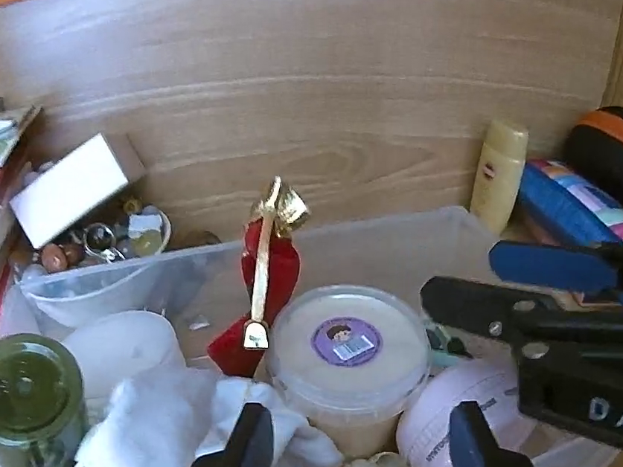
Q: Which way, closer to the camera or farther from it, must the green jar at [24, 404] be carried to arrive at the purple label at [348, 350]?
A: farther
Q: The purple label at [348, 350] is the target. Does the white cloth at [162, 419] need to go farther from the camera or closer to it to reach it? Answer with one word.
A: farther
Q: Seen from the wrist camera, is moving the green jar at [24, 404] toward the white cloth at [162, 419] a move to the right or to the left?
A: right
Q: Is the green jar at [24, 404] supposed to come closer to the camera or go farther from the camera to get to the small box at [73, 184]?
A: farther
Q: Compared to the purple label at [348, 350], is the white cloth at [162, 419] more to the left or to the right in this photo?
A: left
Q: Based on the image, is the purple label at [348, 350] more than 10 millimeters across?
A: Yes.
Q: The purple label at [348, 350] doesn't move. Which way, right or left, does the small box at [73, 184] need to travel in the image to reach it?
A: right
